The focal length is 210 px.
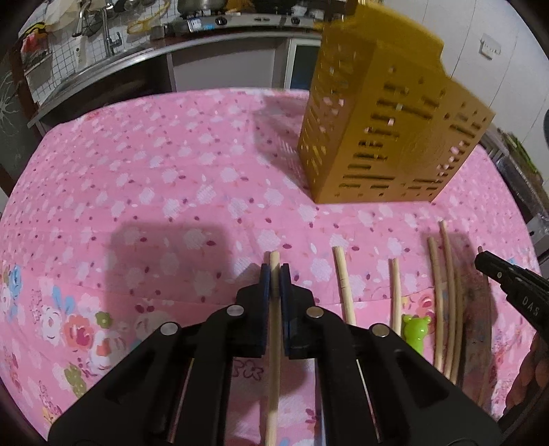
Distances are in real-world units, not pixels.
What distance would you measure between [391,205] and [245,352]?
0.179 meters

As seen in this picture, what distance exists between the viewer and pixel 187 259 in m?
0.133

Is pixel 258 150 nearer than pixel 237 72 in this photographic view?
Yes

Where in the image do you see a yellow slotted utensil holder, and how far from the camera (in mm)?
[384, 127], 110 mm

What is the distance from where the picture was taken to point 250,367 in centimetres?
10.2

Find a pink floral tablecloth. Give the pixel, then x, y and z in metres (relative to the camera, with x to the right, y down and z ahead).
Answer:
(154, 178), at (-0.106, -0.035, 0.165)

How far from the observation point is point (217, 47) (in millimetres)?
664

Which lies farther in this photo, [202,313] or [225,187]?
[225,187]

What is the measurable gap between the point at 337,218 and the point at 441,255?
116 mm

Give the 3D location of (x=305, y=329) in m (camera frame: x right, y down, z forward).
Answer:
(0.011, 0.038, 0.065)

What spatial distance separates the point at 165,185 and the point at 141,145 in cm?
7.8

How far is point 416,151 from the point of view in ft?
0.418

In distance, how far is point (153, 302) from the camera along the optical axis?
0.114 m

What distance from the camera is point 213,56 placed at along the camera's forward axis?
0.696 m

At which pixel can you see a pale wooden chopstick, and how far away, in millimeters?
(273, 343), 101 millimeters

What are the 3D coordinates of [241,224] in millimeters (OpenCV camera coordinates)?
(-24, 4, 151)

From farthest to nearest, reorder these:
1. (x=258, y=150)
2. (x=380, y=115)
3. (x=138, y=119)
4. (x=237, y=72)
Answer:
(x=237, y=72) → (x=138, y=119) → (x=258, y=150) → (x=380, y=115)

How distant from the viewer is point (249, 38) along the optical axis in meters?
0.708

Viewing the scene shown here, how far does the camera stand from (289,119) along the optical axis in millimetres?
231

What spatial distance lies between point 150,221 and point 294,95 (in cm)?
24.8
